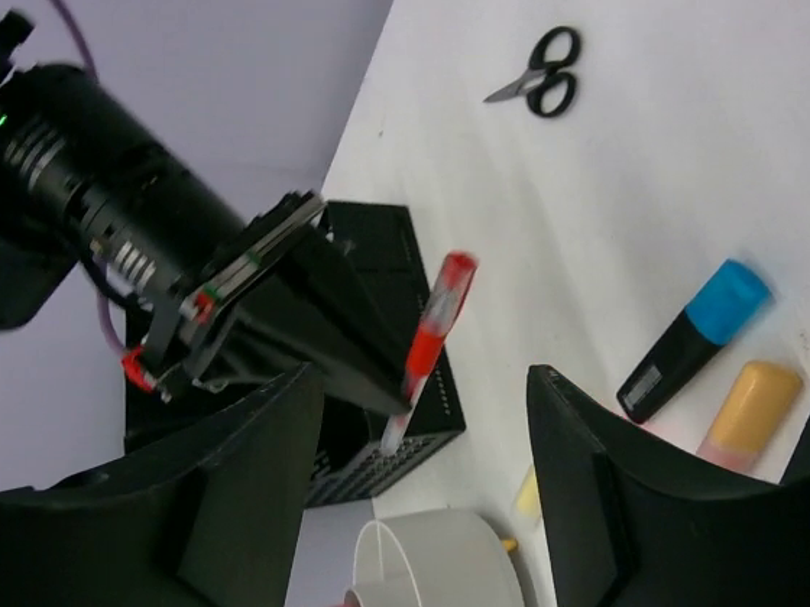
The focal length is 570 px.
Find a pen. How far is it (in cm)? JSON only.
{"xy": [456, 276], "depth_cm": 17.4}
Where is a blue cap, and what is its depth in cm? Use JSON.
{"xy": [732, 295], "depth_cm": 25.5}
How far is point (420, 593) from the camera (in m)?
0.370
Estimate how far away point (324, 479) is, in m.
0.547
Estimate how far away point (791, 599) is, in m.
0.043
